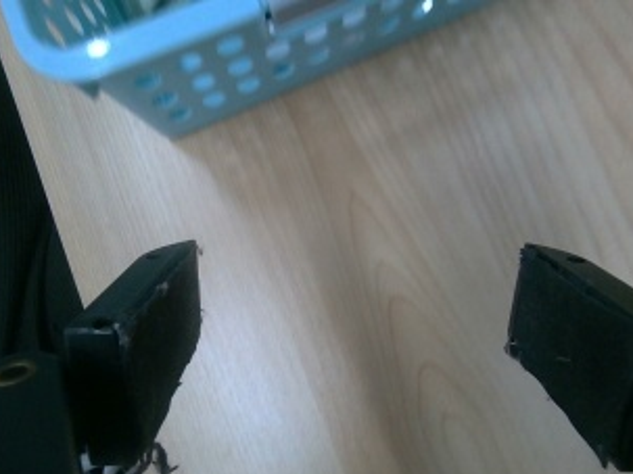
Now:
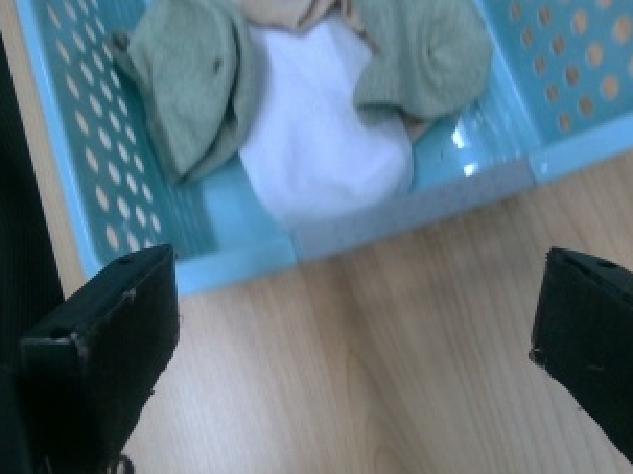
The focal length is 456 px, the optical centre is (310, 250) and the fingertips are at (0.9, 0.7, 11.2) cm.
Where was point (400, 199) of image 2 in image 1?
out of view
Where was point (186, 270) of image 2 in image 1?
[129, 38]
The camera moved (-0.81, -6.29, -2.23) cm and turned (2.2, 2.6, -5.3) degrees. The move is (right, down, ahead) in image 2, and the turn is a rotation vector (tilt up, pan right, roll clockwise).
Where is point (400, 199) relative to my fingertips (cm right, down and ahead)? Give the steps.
Same point in image 1: out of view, so can't triangulate
Depth by eye: about 14.5 cm
Right of the camera = (x - centre x) * depth / focal length = (400 - 310) * 14.5 / 456 = 2.9 cm
Down from the camera = (y - centre y) * depth / focal length = (199 - 250) * 14.5 / 456 = -1.6 cm
From the fingertips = (right, down, depth) - fingertips = (2.9, -1.6, 14.5) - (0.9, 0.7, 11.2) = (2.0, -2.3, 3.3) cm
If I closed now, would that point be between the fingertips? no
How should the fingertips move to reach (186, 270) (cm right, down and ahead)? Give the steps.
Same point in image 1: (129, 38)
Lens distortion: small
Corrected for the turn = (129, 38) rotated by (-2.2, -2.6, 5.3) degrees = (128, 39)
Parallax in y = 39 - 270 = -231 px
Pixels from centre = 39 - 250 = -211 px
Depth = (focal length * move down - pixels from centre * move ahead) / parallax = (456 * (-6.29) - (-211) * (-2.23)) / (-231) = (-2868.24 - 470.53) / (-231) = -3338.77 / (-231) = 14.5 cm
Right of the camera = (x - centre x) * depth / focal length = (186 - 310) * 14.5 / 456 = -3.9 cm
Down from the camera = (y - centre y) * depth / focal length = (270 - 250) * 14.5 / 456 = 0.6 cm
From the fingertips = (right, down, depth) - fingertips = (-3.9, 0.6, 14.5) - (0.9, 0.7, 11.2) = (-4.8, -0.1, 3.3) cm
If I closed now, would that point be between the fingertips? no
